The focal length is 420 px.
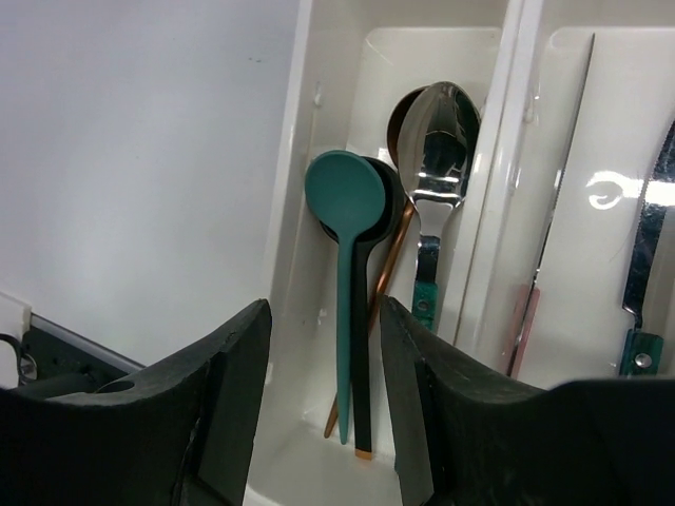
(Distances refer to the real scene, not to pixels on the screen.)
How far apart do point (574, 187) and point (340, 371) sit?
154mm

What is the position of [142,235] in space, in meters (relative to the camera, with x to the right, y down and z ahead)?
(-0.153, -0.016, 0.323)

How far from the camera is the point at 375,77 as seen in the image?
0.24m

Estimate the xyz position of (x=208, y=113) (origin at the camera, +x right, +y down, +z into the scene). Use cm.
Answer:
(-9.2, -10.0, 29.1)

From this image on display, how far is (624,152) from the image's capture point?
0.19 metres

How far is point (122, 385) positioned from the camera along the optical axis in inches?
2.99

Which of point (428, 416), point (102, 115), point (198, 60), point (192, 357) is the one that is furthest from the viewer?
point (102, 115)

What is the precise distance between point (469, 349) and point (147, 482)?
5.26 inches

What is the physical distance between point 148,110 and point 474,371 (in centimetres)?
31.9

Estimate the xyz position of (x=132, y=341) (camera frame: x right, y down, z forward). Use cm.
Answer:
(-16.7, 6.9, 33.4)

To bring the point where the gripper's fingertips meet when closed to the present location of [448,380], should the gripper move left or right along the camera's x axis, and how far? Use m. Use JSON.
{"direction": "right", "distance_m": 0.025}

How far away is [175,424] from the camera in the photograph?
6.5 centimetres

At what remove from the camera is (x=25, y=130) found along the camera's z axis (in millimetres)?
378

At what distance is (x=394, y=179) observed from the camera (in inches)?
8.30

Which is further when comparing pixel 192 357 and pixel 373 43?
pixel 373 43

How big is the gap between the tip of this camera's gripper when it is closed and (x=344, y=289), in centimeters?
7.2

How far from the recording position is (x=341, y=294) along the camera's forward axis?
0.22 m

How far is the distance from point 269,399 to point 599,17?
24.7cm

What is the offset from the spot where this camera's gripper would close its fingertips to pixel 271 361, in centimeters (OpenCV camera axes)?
(-3.1, 3.6, 7.2)

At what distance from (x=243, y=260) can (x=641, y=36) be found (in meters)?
0.25

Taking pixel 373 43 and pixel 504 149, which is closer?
pixel 504 149

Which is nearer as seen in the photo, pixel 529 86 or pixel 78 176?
pixel 529 86

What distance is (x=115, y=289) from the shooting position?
13.36 inches

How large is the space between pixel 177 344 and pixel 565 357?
259 millimetres

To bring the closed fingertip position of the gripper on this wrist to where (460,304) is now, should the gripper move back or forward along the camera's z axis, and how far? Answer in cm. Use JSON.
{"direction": "forward", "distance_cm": 1.9}

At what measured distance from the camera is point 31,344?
1.266 feet

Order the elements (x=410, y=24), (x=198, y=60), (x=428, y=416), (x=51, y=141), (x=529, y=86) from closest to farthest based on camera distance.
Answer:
1. (x=428, y=416)
2. (x=529, y=86)
3. (x=410, y=24)
4. (x=198, y=60)
5. (x=51, y=141)
